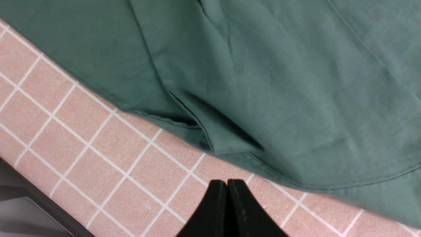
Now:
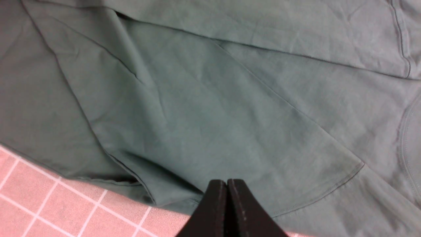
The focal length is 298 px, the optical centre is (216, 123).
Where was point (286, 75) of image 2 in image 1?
[383, 26]
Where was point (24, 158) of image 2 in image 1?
[81, 84]
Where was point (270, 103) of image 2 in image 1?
[358, 57]
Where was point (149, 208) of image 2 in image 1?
[203, 155]
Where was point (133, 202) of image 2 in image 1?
[187, 146]
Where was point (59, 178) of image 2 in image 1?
[114, 110]
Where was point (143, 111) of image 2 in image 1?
[209, 48]
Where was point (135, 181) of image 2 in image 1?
[194, 124]
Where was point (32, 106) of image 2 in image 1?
[92, 29]
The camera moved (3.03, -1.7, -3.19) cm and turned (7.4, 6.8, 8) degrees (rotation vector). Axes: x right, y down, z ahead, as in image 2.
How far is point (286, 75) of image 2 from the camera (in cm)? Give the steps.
In image 1: (383, 26)
Lens distortion: small
With the camera's turn undone = (383, 26) rotated by (-7.4, -6.8, -8) degrees = (323, 53)
Parallax in x = 323 - 286 = 37 px
Pixels from centre = 323 - 216 = 107 px
Depth = (focal length × move right - pixels from centre × move ahead) / parallax = (298 × 3.03 - 107 × (-3.19)) / 37 = (902.94 - (-341.33)) / 37 = 1244.27 / 37 = 33.6 cm
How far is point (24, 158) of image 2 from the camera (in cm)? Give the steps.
In image 1: (81, 84)
Lens distortion: small
With the camera's turn undone = (81, 84) rotated by (-7.4, -6.8, -8) degrees = (35, 144)
Parallax in y = 144 - 158 = -14 px
Pixels from centre = 144 - 123 = 21 px
Depth = (focal length × move down - pixels from centre × move ahead) / parallax = (298 × (-1.7) - 21 × (-3.19)) / (-14) = (-506.6 - (-66.99)) / (-14) = -439.61 / (-14) = 31.4 cm
